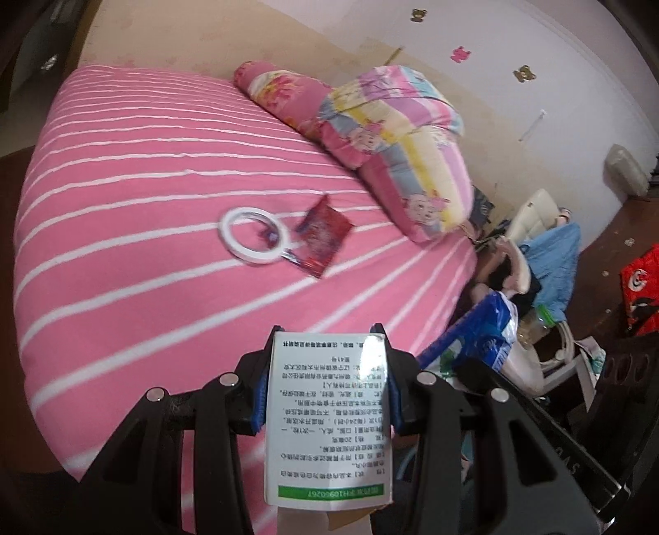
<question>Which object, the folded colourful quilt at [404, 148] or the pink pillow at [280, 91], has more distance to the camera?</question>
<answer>Probably the pink pillow.</answer>
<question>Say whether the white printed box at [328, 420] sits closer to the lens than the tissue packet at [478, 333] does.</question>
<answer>yes</answer>
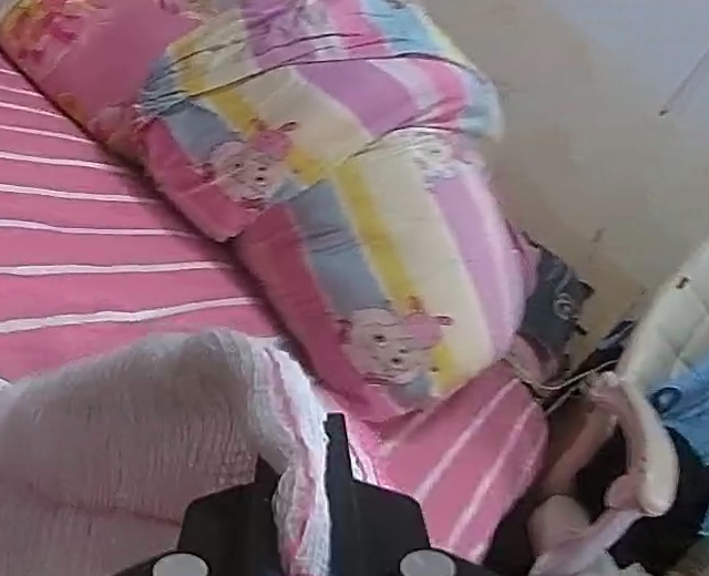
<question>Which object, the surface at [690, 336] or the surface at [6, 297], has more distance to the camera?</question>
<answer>Probably the surface at [690, 336].</answer>
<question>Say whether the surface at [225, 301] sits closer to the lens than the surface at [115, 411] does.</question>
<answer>no</answer>
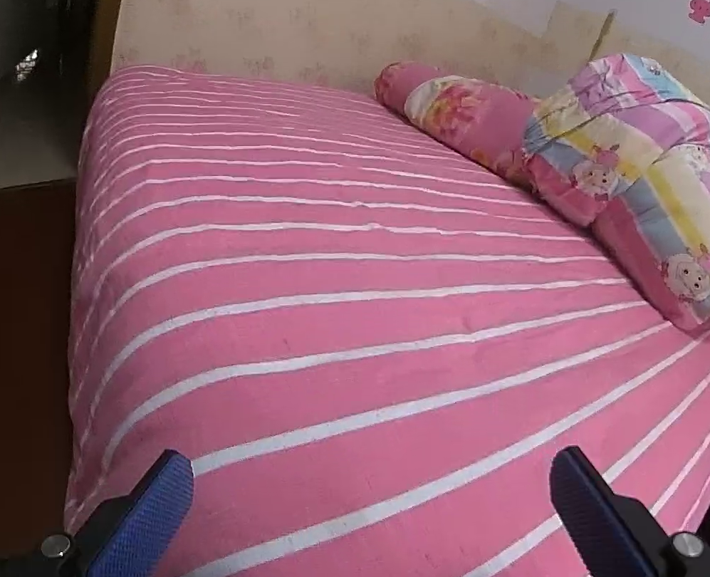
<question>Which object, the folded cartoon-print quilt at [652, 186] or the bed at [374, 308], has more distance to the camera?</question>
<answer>Probably the folded cartoon-print quilt.</answer>
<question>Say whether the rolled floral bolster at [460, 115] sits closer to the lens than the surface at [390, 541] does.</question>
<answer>no</answer>
